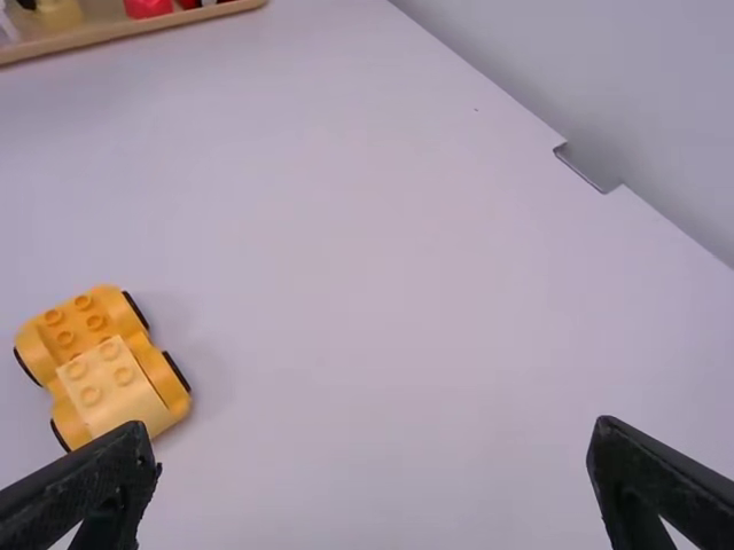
- Camera-to-car at [114, 390] range, in m?
- about 0.209 m
- At what distance from the camera does the surface at [530, 266] appear, in m?
- about 0.340 m
- Depth-wise, the surface at [593, 399] or the surface at [21, 85]: which comes first?
- the surface at [593, 399]
- what is distance between the surface at [21, 85] and the car at [114, 390]
Measure in m.
- about 0.313 m
- how far away is the surface at [530, 266] from the surface at [271, 259]
Measure in m.
- about 0.192 m
